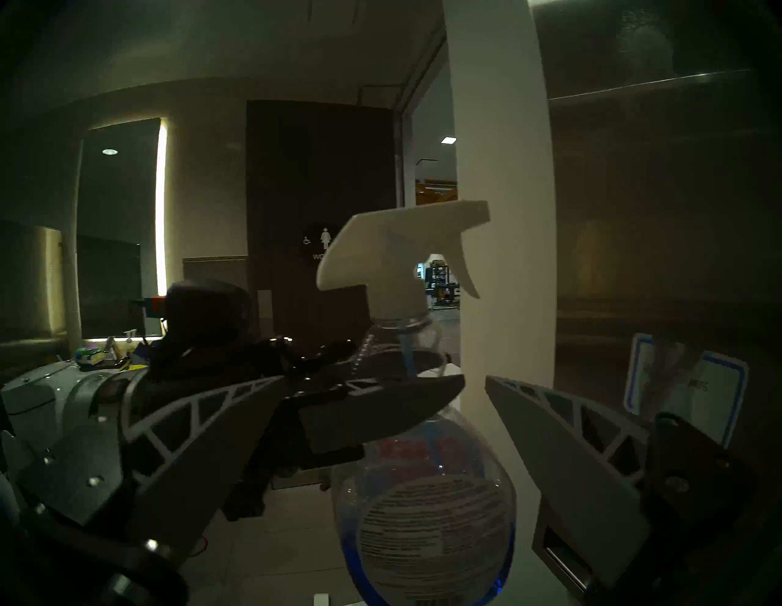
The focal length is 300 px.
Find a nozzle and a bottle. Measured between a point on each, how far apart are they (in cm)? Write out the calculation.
Nozzle: at (401, 245), depth ≈ 15.3 cm
Bottle: at (432, 507), depth ≈ 14.9 cm
Gap across the image ≈ 14.1 cm
Depth gap = 15.3 - 14.9 = 0.4 cm
Distance = sqrt(gap across the image^2 + depth gap^2) = sqrt(14.1^2 + 0.4^2) = 14.1 cm
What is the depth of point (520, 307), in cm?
39.3
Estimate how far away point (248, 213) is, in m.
1.654
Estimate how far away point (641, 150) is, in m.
0.168
